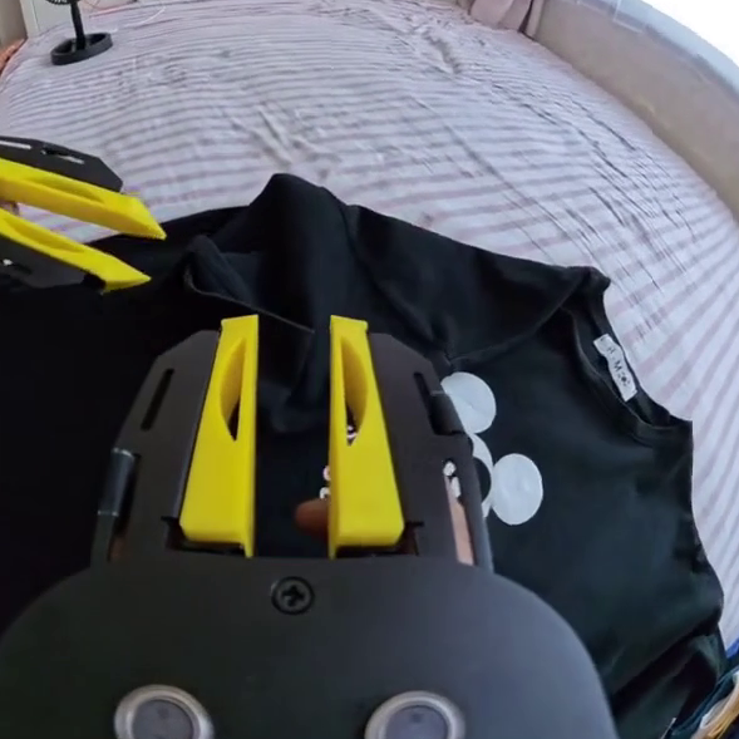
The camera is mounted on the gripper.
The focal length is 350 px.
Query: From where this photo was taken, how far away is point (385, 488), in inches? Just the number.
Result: 2.8
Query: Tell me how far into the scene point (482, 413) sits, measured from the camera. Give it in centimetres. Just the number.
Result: 24.4
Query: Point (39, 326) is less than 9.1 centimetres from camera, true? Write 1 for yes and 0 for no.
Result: 0
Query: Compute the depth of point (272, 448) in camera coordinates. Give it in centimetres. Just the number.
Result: 20.1
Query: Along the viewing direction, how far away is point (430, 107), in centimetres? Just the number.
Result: 45.8
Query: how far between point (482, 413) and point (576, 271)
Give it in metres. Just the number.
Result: 0.160
